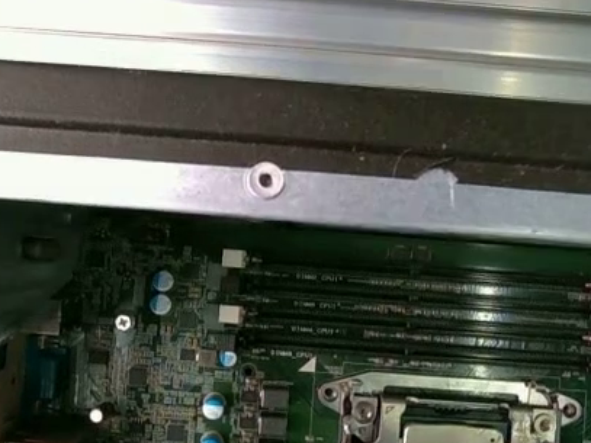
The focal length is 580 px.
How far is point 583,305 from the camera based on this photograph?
0.229 metres

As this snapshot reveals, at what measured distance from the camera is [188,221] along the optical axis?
0.224 meters

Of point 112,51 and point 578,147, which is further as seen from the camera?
point 112,51

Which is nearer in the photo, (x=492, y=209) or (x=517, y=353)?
(x=492, y=209)

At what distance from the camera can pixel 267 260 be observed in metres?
0.223

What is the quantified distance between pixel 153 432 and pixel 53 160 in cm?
16.9

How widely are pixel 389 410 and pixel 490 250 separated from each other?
73 mm

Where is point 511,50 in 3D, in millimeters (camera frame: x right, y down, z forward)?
(95, -76, 263)

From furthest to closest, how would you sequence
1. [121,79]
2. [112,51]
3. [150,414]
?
[112,51] > [150,414] > [121,79]

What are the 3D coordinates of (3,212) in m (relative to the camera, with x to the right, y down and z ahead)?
(-0.062, -0.002, 0.117)

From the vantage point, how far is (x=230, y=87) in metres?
0.076

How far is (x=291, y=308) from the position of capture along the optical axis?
0.729ft

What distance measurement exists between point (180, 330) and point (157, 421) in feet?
0.120

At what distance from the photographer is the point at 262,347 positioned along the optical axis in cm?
22.0

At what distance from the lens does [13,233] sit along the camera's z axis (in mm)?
125

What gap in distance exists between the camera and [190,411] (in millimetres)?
218

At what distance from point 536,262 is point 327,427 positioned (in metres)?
0.104

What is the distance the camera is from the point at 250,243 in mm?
224

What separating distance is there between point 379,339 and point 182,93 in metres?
0.168

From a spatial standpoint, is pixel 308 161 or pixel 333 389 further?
pixel 333 389

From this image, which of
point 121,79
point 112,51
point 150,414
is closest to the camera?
point 121,79

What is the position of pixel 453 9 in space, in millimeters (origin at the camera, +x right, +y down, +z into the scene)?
(70, -94, 262)

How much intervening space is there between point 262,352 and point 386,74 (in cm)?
13.2
